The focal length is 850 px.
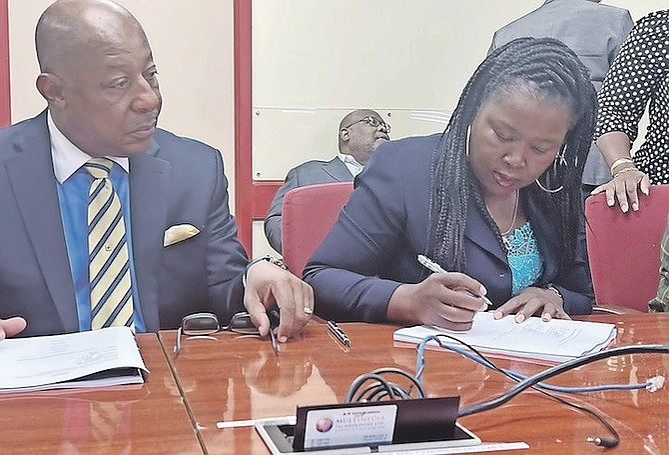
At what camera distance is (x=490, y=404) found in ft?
3.06

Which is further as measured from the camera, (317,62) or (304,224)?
(317,62)

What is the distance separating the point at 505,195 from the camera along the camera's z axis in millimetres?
1677

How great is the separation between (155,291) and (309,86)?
1766 mm

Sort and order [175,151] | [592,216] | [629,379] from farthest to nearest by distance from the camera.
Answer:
[592,216]
[175,151]
[629,379]

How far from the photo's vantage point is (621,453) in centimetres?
82

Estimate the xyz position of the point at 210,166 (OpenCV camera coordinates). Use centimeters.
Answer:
(-24, -12, 162)

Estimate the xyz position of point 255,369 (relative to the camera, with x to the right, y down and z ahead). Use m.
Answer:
(-0.10, 0.18, 1.11)

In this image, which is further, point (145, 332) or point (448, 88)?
point (448, 88)

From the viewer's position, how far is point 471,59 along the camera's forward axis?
3219 mm

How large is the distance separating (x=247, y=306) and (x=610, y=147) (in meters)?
1.22

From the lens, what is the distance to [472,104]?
1.68 meters

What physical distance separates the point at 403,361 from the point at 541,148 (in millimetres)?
646

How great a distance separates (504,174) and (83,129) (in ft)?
2.57

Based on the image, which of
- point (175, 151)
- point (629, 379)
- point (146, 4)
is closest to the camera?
point (629, 379)

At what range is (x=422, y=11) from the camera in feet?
10.5

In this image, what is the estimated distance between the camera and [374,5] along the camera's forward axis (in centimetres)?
316

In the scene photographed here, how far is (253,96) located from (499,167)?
1593mm

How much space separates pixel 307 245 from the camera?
1.81 m

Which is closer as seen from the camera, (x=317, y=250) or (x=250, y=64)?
(x=317, y=250)

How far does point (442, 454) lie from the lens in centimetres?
79

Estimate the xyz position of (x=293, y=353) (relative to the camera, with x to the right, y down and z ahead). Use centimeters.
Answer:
(-6, 18, 119)

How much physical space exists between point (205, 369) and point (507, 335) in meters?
0.47
